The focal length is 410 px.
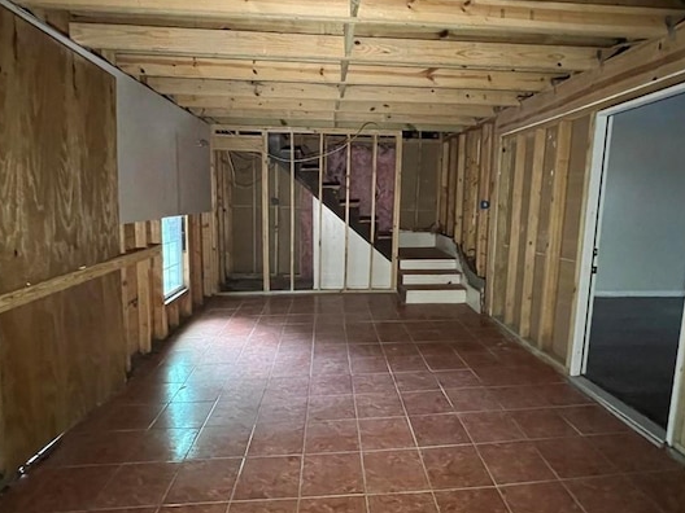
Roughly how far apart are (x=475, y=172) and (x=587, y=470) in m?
4.07

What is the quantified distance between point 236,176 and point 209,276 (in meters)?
1.92

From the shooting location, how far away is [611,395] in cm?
287

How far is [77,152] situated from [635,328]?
5.30 meters

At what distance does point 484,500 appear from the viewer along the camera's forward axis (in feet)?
6.24

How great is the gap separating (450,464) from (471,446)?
0.23 meters

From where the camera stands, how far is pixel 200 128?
508 cm

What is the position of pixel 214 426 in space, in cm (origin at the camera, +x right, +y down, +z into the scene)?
(-78, 105, 255)

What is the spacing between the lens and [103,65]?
2.79m

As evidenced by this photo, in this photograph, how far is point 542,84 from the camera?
3.41 meters

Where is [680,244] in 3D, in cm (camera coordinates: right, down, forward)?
(476, -17, 560)

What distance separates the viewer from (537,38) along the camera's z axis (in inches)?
105

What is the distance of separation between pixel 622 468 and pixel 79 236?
3.34 meters

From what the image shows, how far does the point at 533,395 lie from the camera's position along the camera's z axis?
2.92m

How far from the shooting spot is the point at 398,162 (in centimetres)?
573

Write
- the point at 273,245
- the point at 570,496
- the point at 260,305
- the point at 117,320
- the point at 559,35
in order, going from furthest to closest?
the point at 273,245, the point at 260,305, the point at 117,320, the point at 559,35, the point at 570,496

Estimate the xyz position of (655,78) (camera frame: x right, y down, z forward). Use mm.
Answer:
(1862, -1060, 2359)

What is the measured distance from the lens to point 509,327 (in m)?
4.31

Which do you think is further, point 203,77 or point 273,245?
point 273,245

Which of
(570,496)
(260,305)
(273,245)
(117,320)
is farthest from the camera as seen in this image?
(273,245)

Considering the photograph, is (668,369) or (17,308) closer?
(17,308)

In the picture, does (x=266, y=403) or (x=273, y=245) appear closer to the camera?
(x=266, y=403)

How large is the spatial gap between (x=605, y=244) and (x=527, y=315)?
2.59m
